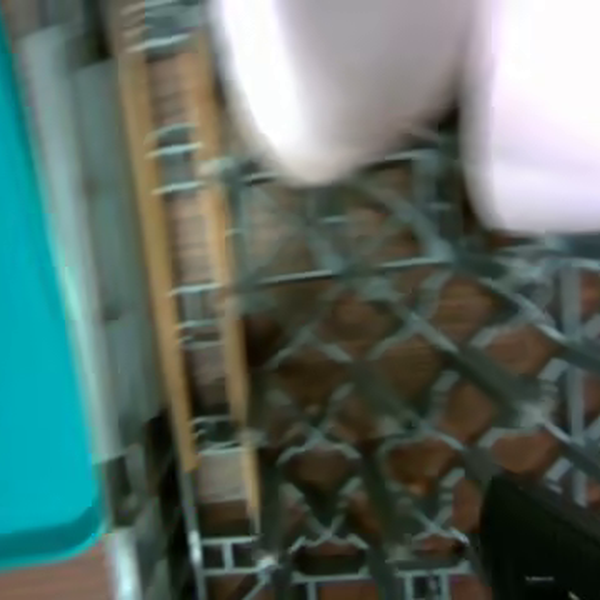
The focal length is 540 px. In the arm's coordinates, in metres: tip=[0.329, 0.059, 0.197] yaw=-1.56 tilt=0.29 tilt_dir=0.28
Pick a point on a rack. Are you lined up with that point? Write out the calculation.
Rack: pixel (442, 384)
Spot straight below the gripper: (252, 308)
Gap right in the image ≈ 0.099 m
Gap up in the image ≈ -0.035 m
Image right, in the arm's axes = (cos(yaw), sin(yaw)) = (cos(-1.56), sin(-1.56)) = (0.011, -1.000)
Image up, in the arm's axes = (-sin(yaw), cos(yaw)) = (1.000, 0.011)
Move = gap right × image right + gap up × image up = 0.099 × (0.011, -1.000) + (-0.035) × (1.000, 0.011) = (-0.034, -0.099) m
Goal = tip + move = (0.329, 0.059) + (-0.034, -0.099) = (0.295, -0.040) m
Length of the move = √((-0.034)² + (-0.099)²) = 0.105 m
Lined up (within 0.02 m)? 0.105 ≥ 0.02, so no
